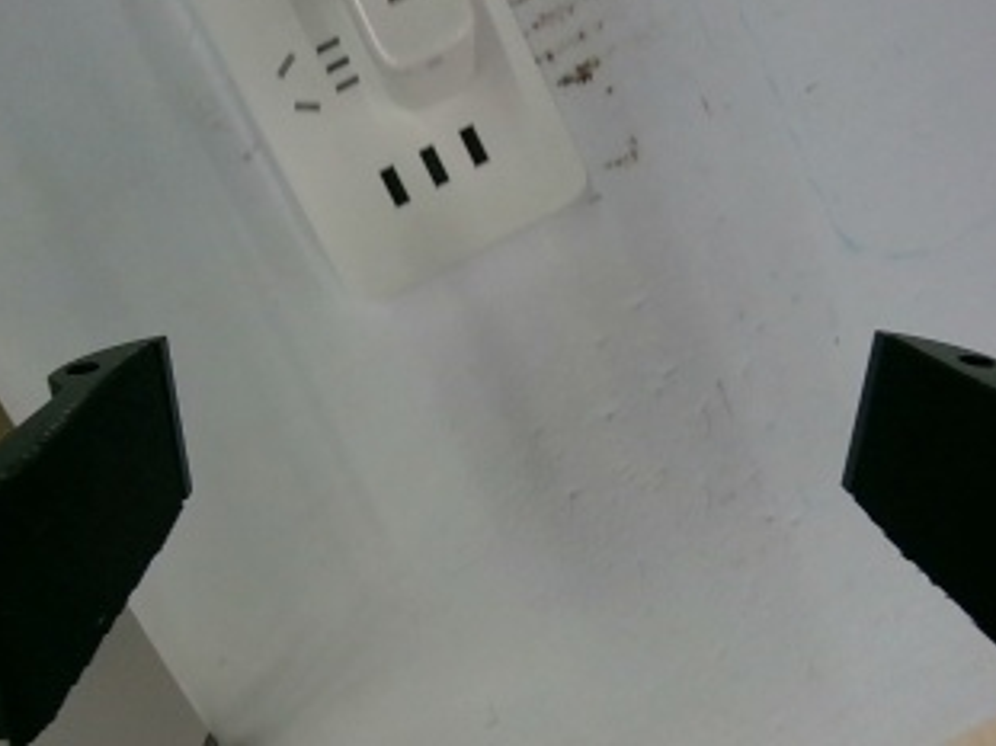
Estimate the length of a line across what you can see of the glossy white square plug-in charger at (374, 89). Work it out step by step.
Real span ~ 8.4 cm
Edge pixels: (271, 144), (512, 18)
Span in pixels = sqrt((512 - 271)**2 + (144 - 18)**2) = 272 px
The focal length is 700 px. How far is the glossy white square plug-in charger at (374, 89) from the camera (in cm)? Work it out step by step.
Depth = focal length * real span / span in pixels = 700 * 8.4 / 272 = 21.6 cm
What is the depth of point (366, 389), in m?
0.26
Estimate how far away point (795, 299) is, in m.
0.26
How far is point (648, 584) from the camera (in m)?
0.27
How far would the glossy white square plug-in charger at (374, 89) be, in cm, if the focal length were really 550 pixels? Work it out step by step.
Depth = focal length * real span / span in pixels = 550 * 8.4 / 272 = 17.0 cm
